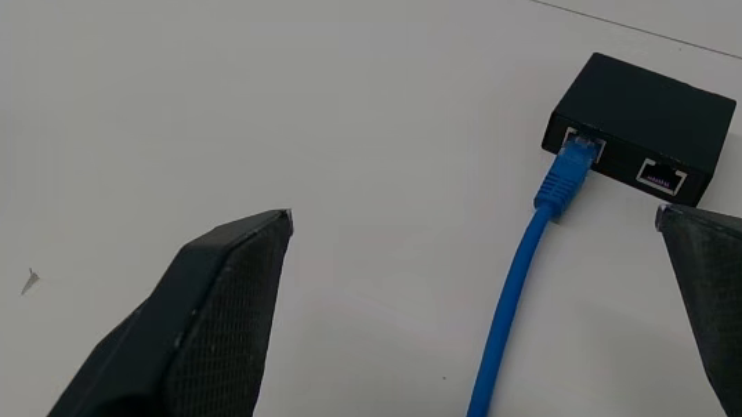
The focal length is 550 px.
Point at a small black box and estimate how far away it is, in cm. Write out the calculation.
Location: (658, 127)
Edges: (561, 101), (717, 156)
Span in the image = √((717 − 561)² + (156 − 101)²) = 165 px
Physical span ≈ 5.2 cm
Distance = focal length × physical span / span in the image = 550 × 5.2 / 165 = 17.3 cm
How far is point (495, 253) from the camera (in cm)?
15.7
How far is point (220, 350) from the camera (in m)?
0.068
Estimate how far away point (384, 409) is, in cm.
12.3
